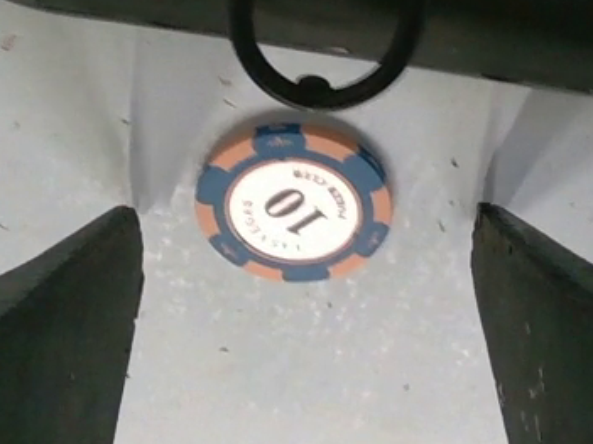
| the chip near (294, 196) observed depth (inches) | 6 |
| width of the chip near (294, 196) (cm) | 4 |
